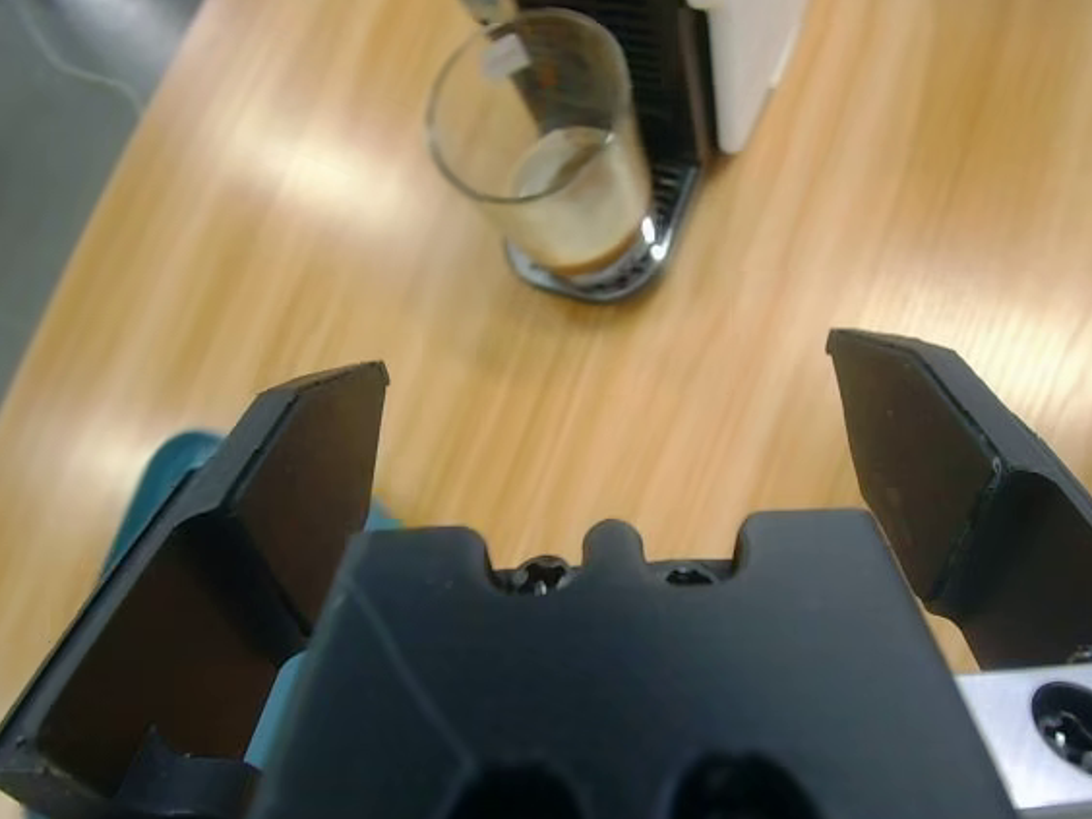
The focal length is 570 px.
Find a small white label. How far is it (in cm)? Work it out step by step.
Pixel: (506, 55)
Edge pixels: (482, 67), (524, 47)
Size in the image = √((524 − 482)² + (67 − 47)²) = 47 px
Real size ≈ 1.7 cm
Depth = focal length × real size / size in the image = 570 × 1.7 / 47 = 20.6 cm
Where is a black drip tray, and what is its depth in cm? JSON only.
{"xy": [674, 179], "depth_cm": 26.6}
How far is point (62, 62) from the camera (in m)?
1.667
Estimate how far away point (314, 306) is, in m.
0.328
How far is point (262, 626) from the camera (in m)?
0.084
